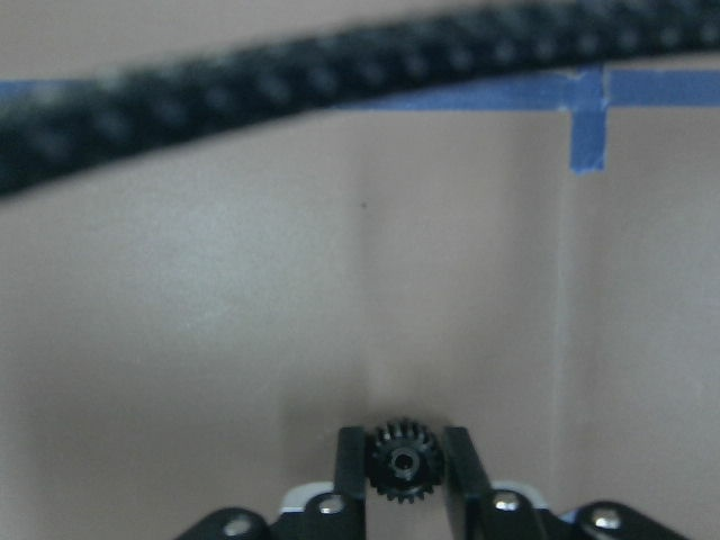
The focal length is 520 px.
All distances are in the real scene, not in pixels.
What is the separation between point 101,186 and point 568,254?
133 mm

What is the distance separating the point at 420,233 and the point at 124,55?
94 mm

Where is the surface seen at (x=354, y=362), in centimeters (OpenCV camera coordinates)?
(-0.2, 2.7, 15.3)

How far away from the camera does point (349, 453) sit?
136mm

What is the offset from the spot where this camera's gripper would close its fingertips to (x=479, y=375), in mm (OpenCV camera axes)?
(22, -27, -6)

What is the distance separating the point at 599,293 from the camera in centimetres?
15.2

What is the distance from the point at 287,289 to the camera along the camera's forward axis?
15.0 centimetres

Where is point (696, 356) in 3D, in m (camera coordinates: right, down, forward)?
(0.099, 0.025, 0.155)

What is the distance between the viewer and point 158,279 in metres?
0.149

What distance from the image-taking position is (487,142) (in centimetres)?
14.6

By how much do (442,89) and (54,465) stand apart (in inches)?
6.19

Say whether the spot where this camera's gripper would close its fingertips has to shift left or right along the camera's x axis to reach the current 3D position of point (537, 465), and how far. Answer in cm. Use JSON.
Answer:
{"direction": "right", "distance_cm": 4.0}

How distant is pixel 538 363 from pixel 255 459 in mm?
89

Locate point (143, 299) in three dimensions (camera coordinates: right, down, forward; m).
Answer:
(-0.063, 0.008, 0.149)

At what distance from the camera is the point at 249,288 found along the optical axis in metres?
0.150

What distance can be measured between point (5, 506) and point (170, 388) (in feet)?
0.208

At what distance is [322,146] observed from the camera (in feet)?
0.477

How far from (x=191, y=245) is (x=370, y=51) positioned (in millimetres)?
74

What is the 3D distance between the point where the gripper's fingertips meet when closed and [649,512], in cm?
7.8

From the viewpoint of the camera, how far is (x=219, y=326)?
5.94 inches

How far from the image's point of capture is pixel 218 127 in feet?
0.472
